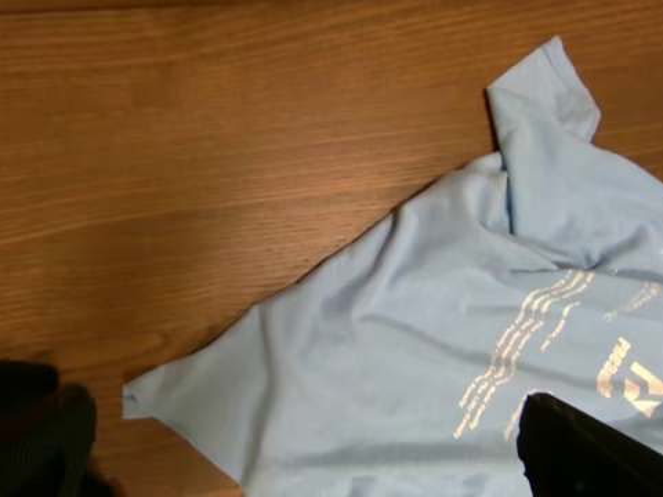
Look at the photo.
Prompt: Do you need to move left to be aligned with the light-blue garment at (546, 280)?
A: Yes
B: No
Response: B

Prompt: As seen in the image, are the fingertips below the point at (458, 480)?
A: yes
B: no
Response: B

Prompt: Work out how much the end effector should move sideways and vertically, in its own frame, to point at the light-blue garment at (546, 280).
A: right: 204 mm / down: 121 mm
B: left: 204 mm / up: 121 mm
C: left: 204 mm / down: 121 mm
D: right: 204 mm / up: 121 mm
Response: A

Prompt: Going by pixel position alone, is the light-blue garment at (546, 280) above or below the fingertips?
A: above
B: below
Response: A

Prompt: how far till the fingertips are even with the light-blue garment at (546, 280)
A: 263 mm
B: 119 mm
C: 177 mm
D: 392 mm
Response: A

